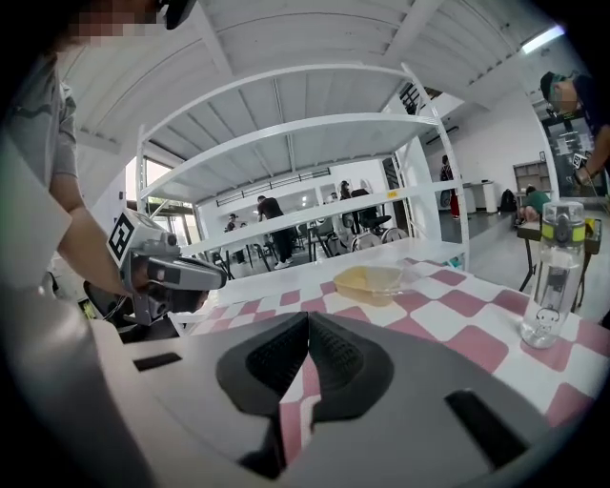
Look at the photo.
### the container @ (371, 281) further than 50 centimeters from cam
no

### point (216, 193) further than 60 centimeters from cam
yes

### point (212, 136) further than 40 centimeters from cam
yes

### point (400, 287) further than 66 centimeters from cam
no

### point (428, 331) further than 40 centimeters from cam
no

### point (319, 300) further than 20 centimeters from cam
yes

